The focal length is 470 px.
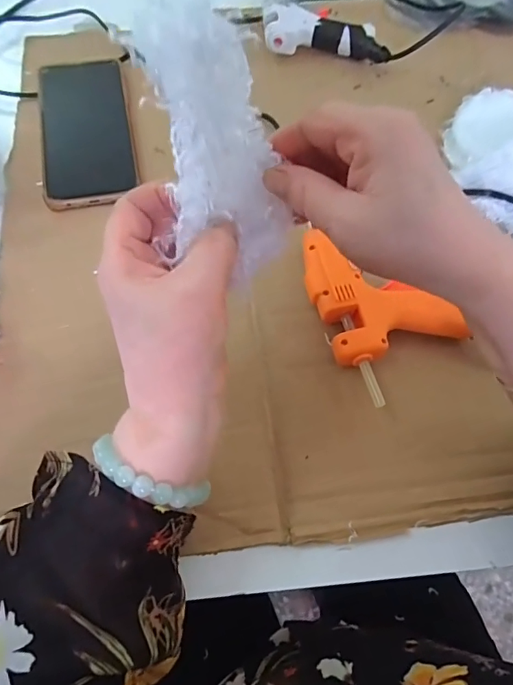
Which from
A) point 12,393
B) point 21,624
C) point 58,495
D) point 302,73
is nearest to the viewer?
point 21,624

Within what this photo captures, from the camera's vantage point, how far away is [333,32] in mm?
488

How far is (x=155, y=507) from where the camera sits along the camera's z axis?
21.9 cm

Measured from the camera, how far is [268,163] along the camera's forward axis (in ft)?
0.821

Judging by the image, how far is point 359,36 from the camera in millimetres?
482

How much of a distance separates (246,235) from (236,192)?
23mm

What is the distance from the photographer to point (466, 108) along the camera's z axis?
17.64 inches

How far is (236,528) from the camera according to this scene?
289 millimetres

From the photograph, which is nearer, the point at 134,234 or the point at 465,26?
the point at 134,234

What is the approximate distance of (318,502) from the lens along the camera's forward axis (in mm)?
293

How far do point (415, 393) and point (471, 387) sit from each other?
39mm

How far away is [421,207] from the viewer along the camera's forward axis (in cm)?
21.1

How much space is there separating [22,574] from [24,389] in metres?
0.137

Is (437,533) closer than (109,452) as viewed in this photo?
No

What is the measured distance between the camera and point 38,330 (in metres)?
0.344

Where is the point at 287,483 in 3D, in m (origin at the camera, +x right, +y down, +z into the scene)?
(0.020, 0.092, 0.300)

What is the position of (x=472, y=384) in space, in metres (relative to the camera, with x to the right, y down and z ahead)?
(0.152, 0.030, 0.327)

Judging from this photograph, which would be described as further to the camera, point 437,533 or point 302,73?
point 302,73

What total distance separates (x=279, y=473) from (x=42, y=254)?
25.1 centimetres

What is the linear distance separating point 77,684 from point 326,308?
0.854 feet

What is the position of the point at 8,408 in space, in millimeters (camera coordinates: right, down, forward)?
(-168, 45, 316)

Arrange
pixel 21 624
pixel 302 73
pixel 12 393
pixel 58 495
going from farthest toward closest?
pixel 302 73 > pixel 12 393 > pixel 58 495 > pixel 21 624

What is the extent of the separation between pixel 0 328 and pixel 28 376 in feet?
0.157
